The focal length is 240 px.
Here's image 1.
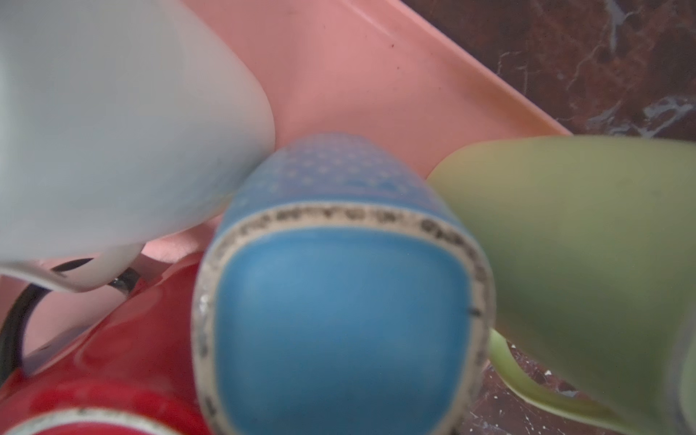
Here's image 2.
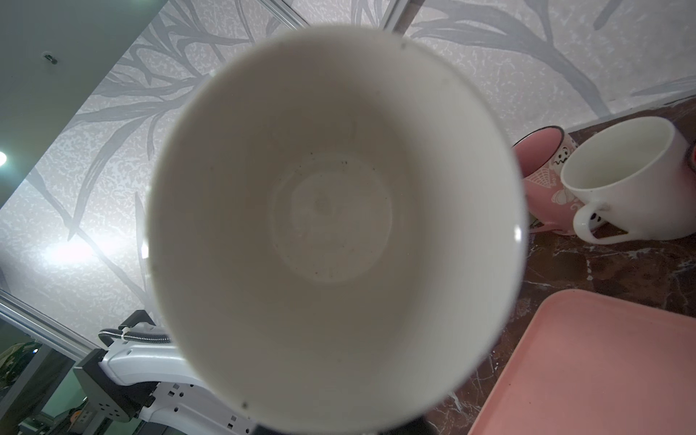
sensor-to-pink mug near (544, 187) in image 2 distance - 29.8 centimetres
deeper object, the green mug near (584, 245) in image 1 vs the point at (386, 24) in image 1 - The point at (386, 24) in image 1
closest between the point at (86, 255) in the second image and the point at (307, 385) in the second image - The point at (307, 385) in the second image
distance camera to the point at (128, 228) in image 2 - 67.6 centimetres
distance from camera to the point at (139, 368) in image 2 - 30.7 centimetres
